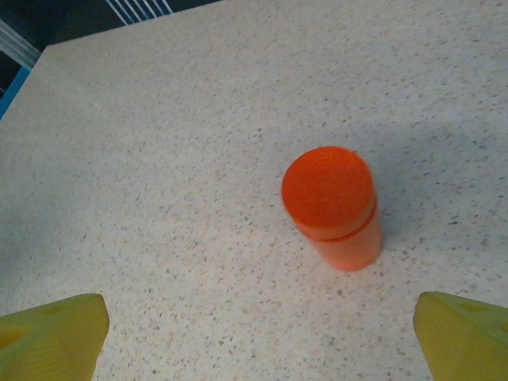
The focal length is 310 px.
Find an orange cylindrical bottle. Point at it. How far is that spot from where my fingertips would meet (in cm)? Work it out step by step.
Where the fingertips would meet: at (259, 309), depth ≈ 9.3 cm
Orange cylindrical bottle: at (329, 192), depth ≈ 16.7 cm
Forward = object depth - fingertip depth = 16.7 - 9.3 = 7.4 cm
Right of the fingertips ≈ 3.8 cm
Down from the fingertips ≈ -3.5 cm
Straight-line distance = √(forward² + right² + down²) = √(7.4² + 3.8² + (-3.5)²) = 9.0 cm
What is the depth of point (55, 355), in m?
0.07
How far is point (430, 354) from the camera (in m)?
0.09
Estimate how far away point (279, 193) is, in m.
0.31
